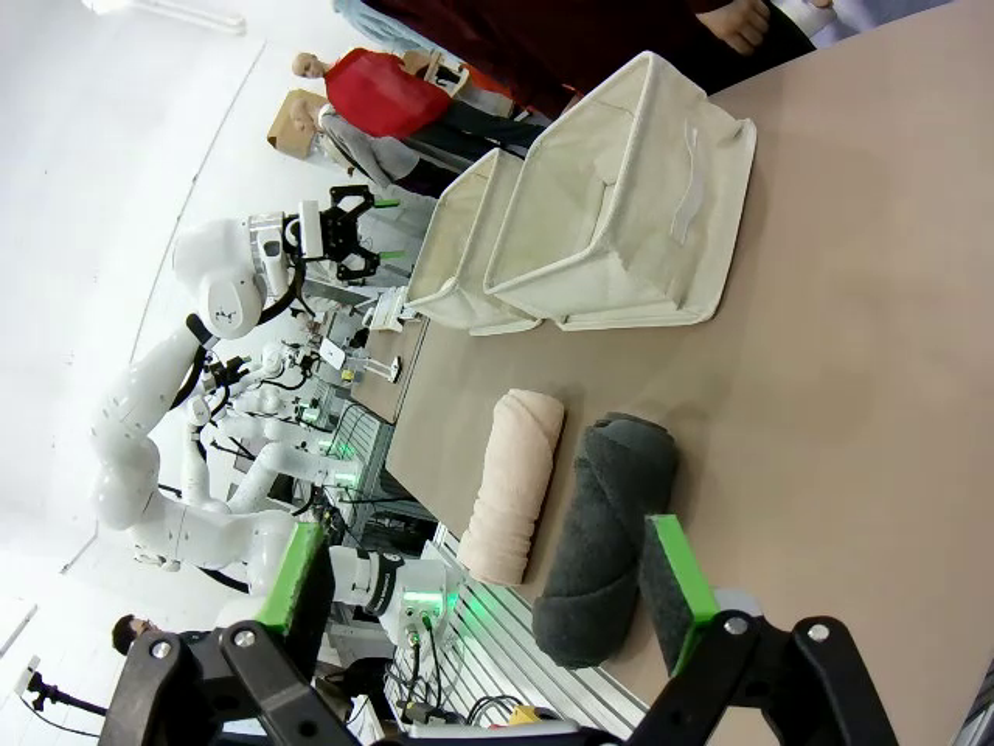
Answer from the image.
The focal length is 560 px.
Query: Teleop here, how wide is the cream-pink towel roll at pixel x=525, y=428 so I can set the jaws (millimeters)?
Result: 71 millimeters
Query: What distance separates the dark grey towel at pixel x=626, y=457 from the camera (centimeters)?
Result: 42 centimeters
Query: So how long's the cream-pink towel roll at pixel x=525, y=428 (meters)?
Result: 0.21 meters
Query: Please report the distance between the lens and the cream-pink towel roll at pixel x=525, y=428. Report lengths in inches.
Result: 24 inches
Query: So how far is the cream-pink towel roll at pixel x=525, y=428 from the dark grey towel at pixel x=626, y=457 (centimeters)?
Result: 19 centimeters
